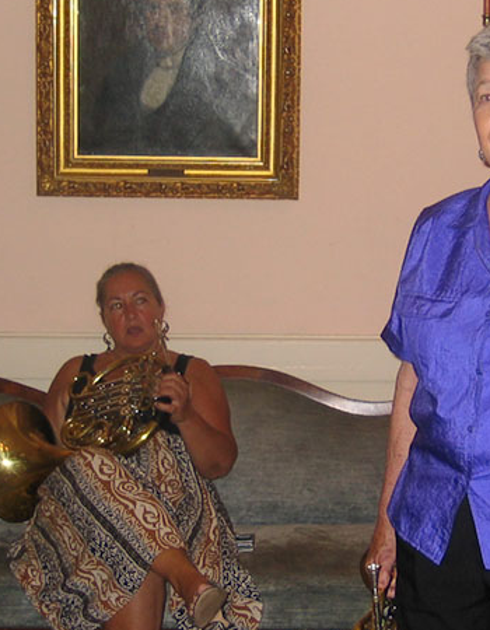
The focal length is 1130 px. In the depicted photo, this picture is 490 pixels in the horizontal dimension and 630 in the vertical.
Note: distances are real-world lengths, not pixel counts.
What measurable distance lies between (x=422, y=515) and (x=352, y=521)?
5.11ft

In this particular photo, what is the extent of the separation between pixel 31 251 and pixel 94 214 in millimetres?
238

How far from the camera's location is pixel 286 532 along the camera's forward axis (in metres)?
3.24

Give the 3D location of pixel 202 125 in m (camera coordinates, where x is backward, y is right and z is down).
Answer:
(-3.57, -0.14, -0.60)

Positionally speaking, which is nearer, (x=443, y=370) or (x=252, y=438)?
(x=443, y=370)

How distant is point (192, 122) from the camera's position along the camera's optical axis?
357 centimetres

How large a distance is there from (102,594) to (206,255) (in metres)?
1.25

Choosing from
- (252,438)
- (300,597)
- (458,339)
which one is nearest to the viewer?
(458,339)

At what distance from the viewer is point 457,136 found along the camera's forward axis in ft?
11.8

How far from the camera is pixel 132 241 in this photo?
12.0 feet

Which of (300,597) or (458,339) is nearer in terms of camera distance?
(458,339)

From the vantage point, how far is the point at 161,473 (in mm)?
2996

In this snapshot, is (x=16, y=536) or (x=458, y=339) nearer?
(x=458, y=339)

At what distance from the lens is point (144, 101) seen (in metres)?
3.57

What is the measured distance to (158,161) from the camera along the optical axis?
11.8ft

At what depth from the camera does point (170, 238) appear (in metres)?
3.65

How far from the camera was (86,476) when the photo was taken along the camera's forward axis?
2.89m

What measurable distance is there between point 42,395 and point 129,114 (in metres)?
0.92

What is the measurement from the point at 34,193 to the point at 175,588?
1.49 m

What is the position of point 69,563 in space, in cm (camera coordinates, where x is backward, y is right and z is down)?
(-287, -44, 62)

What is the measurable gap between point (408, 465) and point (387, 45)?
1.94 metres

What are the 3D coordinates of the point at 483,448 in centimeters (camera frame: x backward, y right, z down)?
(-175, 37, 21)

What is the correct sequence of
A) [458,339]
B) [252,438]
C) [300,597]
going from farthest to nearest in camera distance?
1. [252,438]
2. [300,597]
3. [458,339]
